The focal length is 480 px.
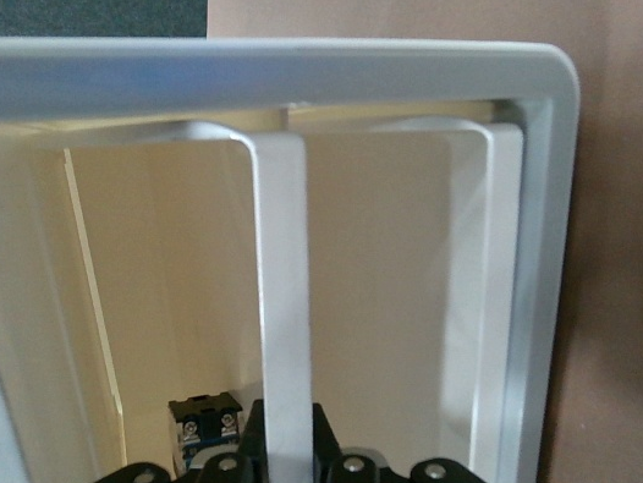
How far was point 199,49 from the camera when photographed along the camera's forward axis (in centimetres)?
8.8

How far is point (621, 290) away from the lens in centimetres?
13.5

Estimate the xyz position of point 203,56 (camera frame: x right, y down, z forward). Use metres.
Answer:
(-0.022, -0.034, 0.088)

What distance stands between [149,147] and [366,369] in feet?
0.712

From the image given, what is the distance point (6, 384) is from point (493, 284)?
0.419ft

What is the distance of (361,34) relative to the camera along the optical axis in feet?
0.813

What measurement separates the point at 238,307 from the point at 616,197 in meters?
0.174

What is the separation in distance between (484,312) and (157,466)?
0.103 meters

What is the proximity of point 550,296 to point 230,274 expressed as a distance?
15.9 cm

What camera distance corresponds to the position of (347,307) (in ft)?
0.759

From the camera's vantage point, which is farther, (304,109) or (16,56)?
(304,109)

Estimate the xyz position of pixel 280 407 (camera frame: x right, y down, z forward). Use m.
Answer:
(-0.010, 0.041, 0.115)

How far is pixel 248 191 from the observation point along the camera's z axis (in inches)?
8.76

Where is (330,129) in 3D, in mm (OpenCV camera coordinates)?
(3, -32, 137)

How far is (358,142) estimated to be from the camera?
187mm

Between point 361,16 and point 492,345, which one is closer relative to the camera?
point 492,345

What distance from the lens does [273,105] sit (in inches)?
3.82

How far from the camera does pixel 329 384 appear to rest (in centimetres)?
27.1

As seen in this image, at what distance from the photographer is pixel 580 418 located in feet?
0.496

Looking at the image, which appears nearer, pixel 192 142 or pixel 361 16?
pixel 361 16

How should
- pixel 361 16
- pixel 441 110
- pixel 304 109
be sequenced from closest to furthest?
1. pixel 304 109
2. pixel 441 110
3. pixel 361 16

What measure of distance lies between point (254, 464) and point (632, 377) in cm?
11.0

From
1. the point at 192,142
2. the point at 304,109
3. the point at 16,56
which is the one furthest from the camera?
the point at 192,142
